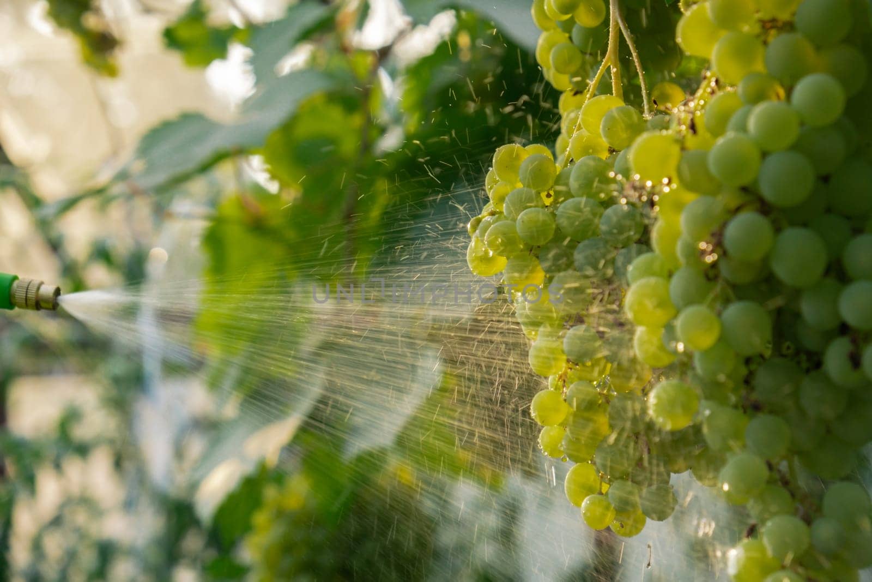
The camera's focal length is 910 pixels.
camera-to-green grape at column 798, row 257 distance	25.0 cm
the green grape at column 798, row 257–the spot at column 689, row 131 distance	5.0 cm
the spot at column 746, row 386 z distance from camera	26.9 cm
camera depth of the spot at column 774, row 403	26.4 cm
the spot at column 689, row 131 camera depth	27.2 cm
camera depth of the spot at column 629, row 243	29.5 cm
